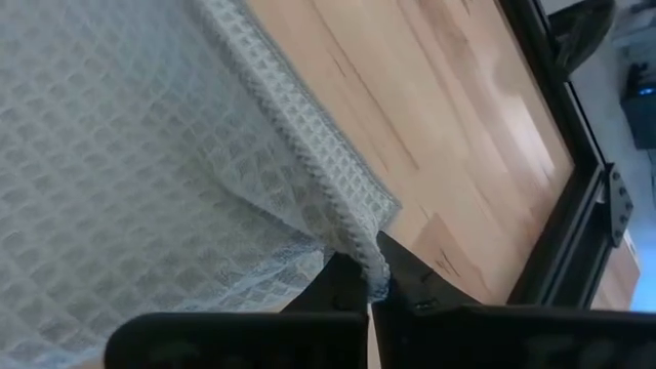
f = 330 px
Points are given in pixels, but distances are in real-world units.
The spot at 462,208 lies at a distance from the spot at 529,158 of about 102 millimeters.
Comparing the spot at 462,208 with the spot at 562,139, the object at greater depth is the spot at 562,139.
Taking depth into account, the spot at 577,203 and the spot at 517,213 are 81 millimeters apart.
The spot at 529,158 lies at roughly 293 millimeters from the camera.
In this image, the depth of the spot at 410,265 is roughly 78 millimeters.
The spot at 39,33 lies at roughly 126 millimeters from the camera.
